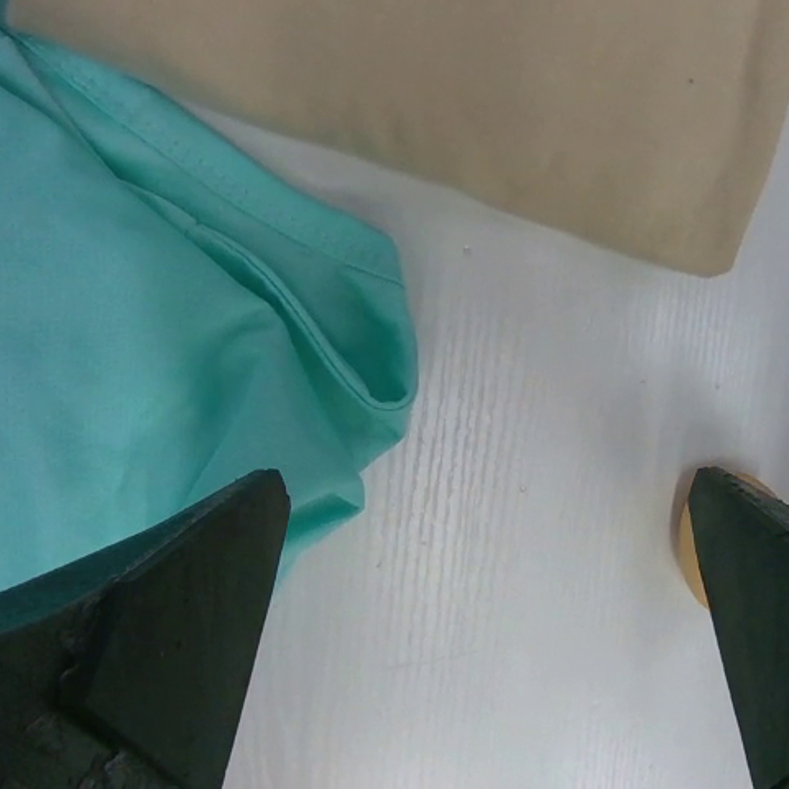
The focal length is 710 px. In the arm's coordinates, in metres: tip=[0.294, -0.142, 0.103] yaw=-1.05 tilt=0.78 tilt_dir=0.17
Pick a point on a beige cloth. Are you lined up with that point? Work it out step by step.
Beige cloth: at (589, 110)
Going straight down, the gripper lands at: (411, 423)
Gap right in the image ≈ 0.059 m
Gap up in the image ≈ 0.095 m
Image right, in the arm's axes = (cos(yaw), sin(yaw)) = (cos(-1.05), sin(-1.05)) = (0.498, -0.867)
Image up, in the arm's axes = (-sin(yaw), cos(yaw)) = (0.867, 0.498)
Move = gap right × image right + gap up × image up = 0.059 × (0.498, -0.867) + 0.095 × (0.867, 0.498) = (0.112, -0.004) m
New position = tip + move = (0.294, -0.142) + (0.112, -0.004) = (0.406, -0.146) m
Distance to move = √(0.112² + (-0.004)²) = 0.112 m
Lined up (within 0.02 m)? 0.112 ≥ 0.02, so no
